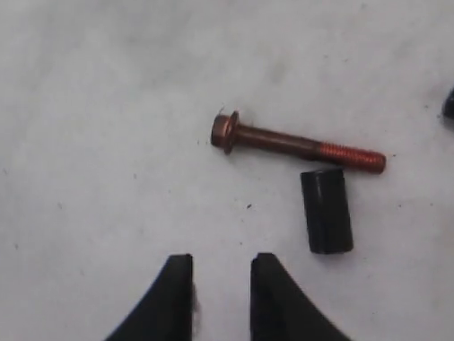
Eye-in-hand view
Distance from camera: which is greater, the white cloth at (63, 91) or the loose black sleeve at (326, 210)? white cloth
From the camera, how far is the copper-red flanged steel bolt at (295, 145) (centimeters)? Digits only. 18.9
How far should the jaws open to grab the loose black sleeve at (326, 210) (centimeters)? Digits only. 1.8
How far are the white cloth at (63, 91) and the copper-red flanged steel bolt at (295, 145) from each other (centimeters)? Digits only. 11.8
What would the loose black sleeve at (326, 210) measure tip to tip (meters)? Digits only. 0.034
